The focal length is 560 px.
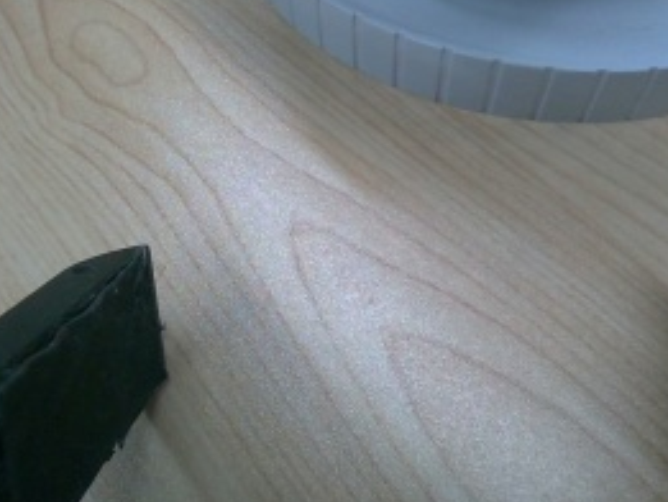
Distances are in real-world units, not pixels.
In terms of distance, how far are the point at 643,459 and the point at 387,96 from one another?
0.276ft

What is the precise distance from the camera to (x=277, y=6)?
0.428ft

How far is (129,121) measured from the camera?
122mm

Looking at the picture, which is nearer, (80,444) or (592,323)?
(80,444)

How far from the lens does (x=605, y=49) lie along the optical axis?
0.341 ft

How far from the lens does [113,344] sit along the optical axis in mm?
74

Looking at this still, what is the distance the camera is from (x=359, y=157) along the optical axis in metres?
0.114

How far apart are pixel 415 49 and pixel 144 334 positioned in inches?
2.87

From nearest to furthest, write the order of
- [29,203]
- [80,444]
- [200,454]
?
[80,444] → [200,454] → [29,203]

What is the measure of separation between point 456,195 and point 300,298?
0.036 meters

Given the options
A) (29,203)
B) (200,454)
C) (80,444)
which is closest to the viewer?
(80,444)

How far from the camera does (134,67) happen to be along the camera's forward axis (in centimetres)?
12.9

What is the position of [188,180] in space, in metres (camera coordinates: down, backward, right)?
(-0.014, -0.115, -0.029)

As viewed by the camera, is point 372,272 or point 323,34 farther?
point 323,34

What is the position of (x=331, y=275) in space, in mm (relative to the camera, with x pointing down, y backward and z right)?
(4, -103, 0)

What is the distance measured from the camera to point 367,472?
0.291 feet

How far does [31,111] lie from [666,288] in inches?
5.30

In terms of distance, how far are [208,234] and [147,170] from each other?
0.068 ft

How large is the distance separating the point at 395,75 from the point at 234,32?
41mm

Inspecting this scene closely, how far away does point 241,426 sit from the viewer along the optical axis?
0.306 feet

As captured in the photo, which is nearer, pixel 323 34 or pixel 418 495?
pixel 418 495

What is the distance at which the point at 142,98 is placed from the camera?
125 mm

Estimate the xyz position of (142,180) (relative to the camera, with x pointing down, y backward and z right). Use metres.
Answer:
(-0.014, -0.115, -0.038)
